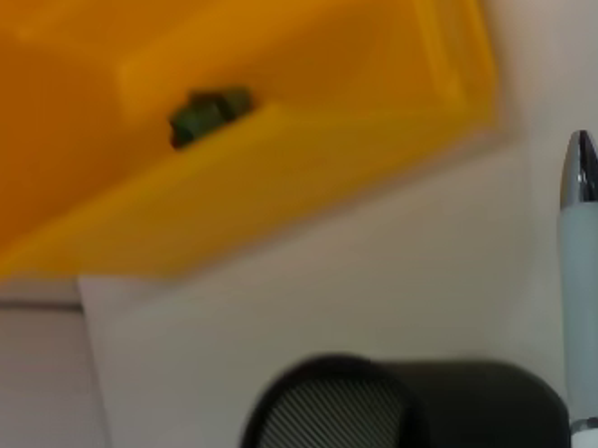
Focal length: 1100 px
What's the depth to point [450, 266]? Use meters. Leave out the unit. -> 0.440
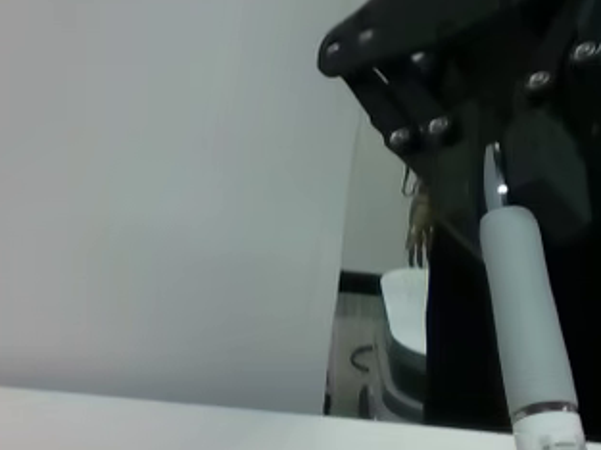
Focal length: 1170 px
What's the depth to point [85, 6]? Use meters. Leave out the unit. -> 0.676
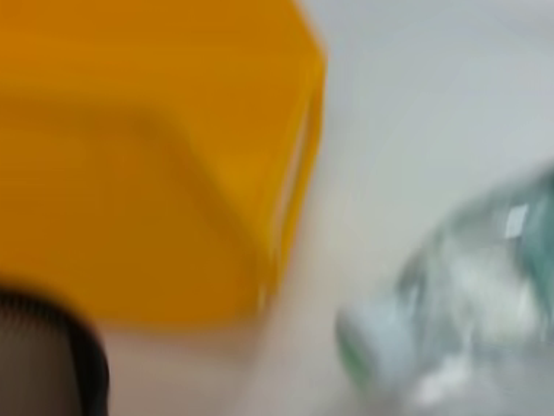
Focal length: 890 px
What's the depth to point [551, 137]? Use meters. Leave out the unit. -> 0.458
